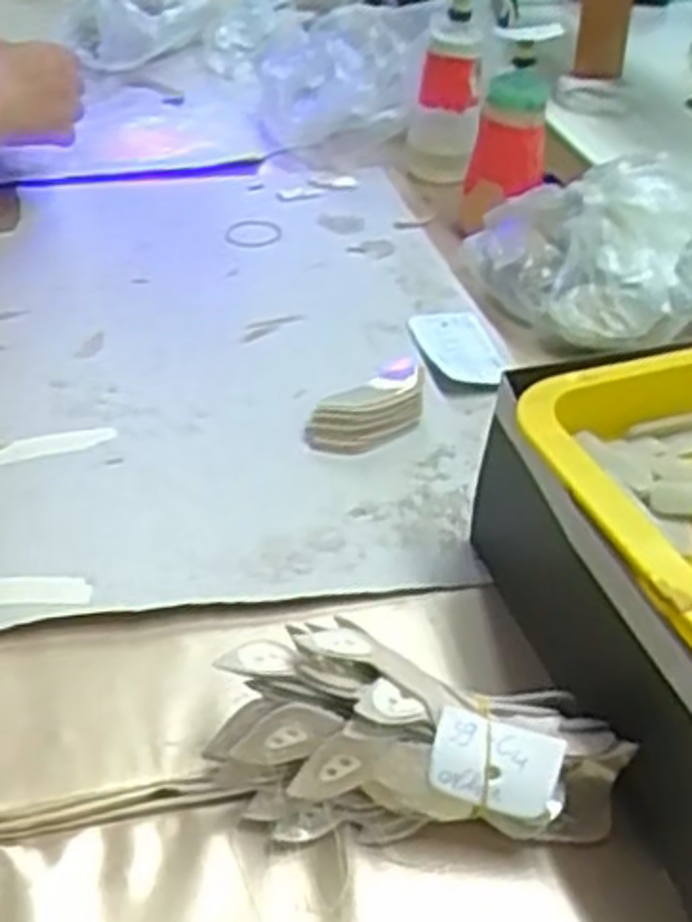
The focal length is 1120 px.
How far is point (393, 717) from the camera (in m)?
0.46
